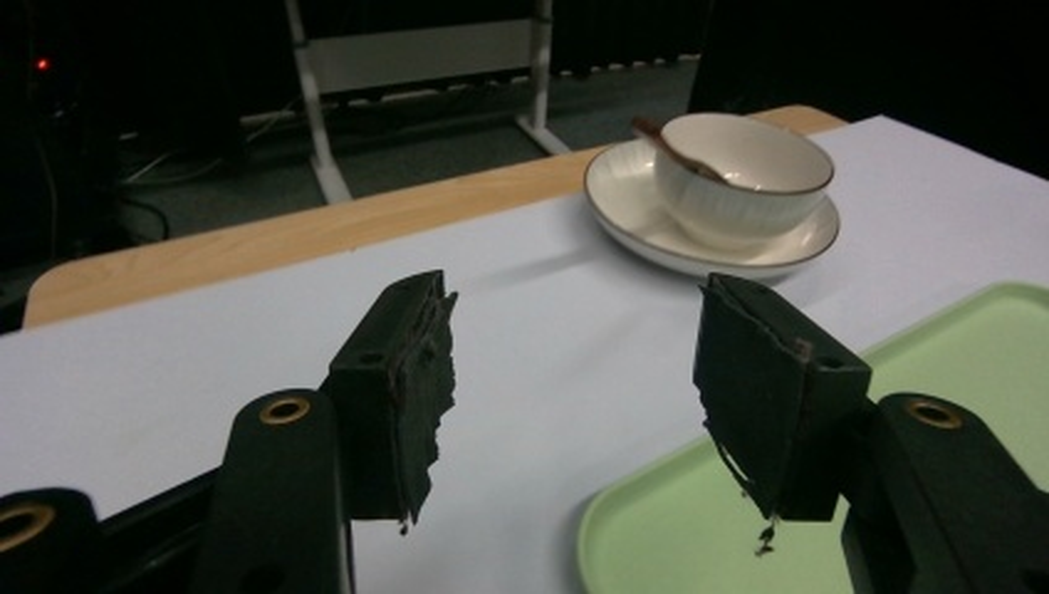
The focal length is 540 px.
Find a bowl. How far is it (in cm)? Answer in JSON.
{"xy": [733, 211], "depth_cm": 32.8}
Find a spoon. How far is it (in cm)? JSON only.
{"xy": [696, 167], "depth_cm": 33.7}
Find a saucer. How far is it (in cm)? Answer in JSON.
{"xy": [624, 194], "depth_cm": 42.4}
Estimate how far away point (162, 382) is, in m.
0.28
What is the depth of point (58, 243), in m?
1.17
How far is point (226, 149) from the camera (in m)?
1.51
